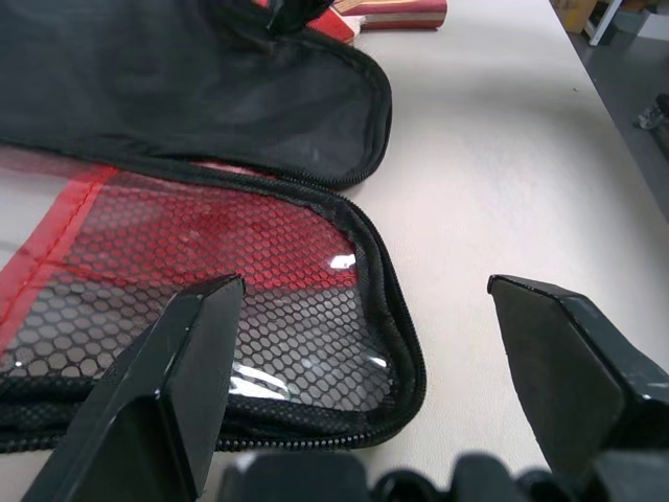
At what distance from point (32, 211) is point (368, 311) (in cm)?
14.3

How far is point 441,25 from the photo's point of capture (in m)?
0.362

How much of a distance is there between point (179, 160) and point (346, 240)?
0.091m

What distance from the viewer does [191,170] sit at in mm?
190

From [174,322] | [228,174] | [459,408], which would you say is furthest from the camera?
[228,174]

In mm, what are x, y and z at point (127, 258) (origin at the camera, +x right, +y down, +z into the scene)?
(-78, 2, 153)

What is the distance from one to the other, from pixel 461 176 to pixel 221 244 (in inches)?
5.47

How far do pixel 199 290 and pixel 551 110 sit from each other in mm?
293

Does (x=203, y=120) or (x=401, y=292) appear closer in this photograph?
(x=401, y=292)

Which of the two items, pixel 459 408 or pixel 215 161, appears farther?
pixel 215 161

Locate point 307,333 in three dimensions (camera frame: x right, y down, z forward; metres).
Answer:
(-0.009, 0.028, 0.144)

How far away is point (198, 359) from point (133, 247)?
0.105 m

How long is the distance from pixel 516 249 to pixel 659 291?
6.5cm

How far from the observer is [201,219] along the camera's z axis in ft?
0.568

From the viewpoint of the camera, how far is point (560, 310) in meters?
0.074

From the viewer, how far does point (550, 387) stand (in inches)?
3.00

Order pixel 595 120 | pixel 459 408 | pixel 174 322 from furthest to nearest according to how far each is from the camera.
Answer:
pixel 595 120 → pixel 459 408 → pixel 174 322

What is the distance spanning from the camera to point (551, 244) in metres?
0.201

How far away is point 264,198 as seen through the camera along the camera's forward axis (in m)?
0.189

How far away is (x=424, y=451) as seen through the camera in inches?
5.04

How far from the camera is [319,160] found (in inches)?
8.35

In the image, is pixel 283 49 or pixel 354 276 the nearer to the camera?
pixel 354 276

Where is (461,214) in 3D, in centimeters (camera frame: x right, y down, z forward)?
(6.4, -1.9, 20.9)
